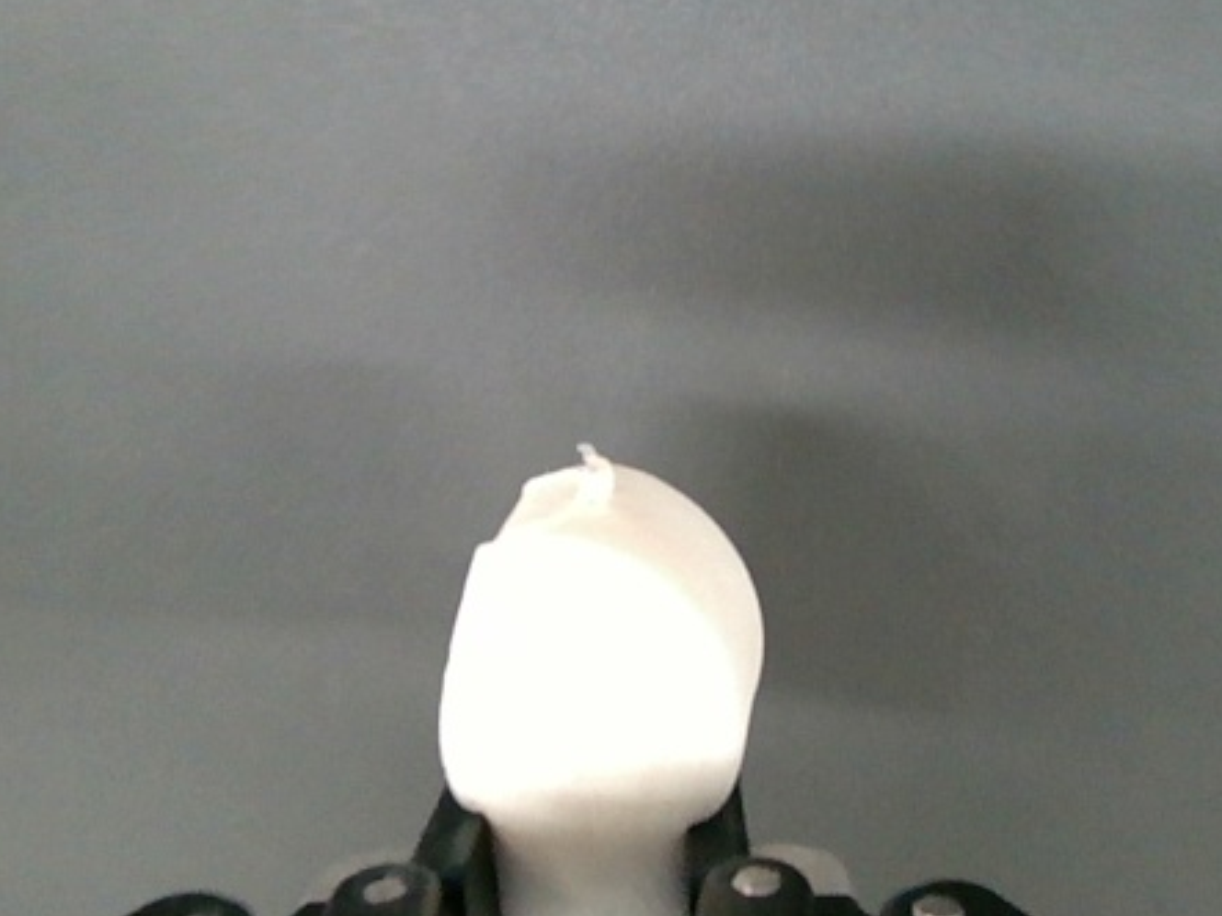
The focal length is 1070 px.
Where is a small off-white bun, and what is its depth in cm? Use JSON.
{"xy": [608, 641], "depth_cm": 13.0}
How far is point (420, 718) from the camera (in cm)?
26.2
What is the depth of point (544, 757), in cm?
13.3
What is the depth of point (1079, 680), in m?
0.24
